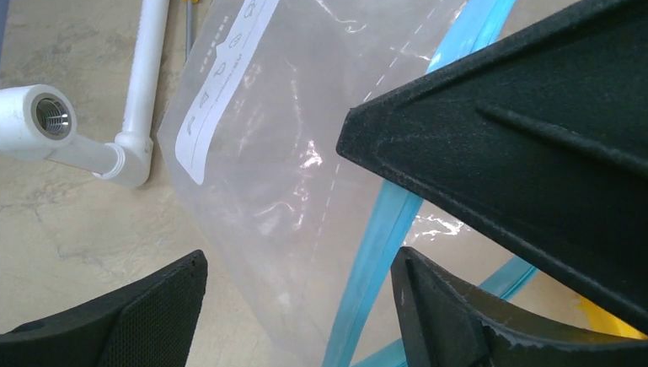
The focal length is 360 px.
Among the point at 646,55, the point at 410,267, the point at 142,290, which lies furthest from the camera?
the point at 410,267

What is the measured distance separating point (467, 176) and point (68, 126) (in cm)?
24.7

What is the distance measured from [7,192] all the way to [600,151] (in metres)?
0.502

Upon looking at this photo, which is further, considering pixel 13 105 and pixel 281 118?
pixel 281 118

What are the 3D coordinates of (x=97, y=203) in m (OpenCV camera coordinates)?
(-0.230, 0.021, 0.364)

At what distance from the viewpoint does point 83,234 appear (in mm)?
359

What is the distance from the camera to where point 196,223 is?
13.51 inches

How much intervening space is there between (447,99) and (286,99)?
0.951 feet

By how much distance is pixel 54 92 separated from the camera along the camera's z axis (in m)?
0.219

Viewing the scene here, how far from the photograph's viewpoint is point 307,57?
36.2 centimetres

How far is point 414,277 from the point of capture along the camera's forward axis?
12.7 cm

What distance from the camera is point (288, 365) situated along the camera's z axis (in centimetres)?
30.3

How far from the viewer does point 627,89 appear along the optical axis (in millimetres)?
63

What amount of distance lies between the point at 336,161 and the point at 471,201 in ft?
0.845

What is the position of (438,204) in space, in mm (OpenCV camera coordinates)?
(26, 5, 83)

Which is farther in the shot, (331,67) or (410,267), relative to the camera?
(331,67)

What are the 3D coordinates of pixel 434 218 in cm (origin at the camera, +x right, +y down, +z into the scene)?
(9.5, 3.0, 31.2)

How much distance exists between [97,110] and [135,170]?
0.112 m

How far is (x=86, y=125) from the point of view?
386 millimetres

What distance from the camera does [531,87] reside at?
0.071 m

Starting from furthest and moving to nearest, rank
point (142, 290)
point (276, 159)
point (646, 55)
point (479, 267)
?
1. point (276, 159)
2. point (479, 267)
3. point (142, 290)
4. point (646, 55)

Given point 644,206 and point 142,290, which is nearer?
point 644,206

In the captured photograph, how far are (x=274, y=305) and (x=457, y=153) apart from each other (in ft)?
0.893
